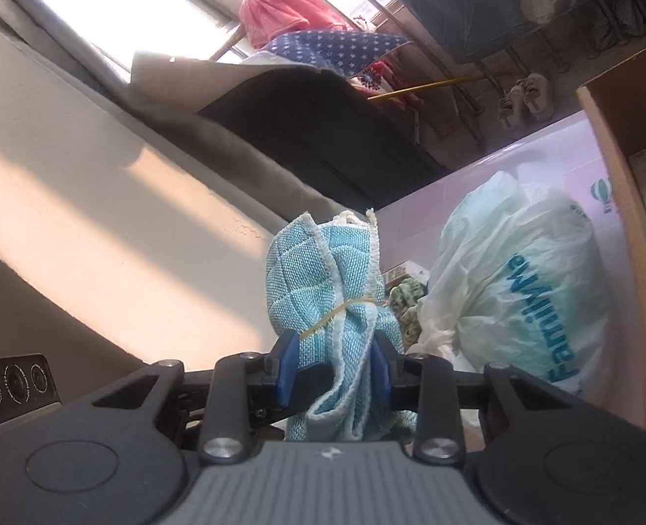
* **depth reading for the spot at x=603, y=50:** 85 centimetres
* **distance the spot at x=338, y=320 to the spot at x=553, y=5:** 129 centimetres
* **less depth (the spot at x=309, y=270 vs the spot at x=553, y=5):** the spot at x=309, y=270
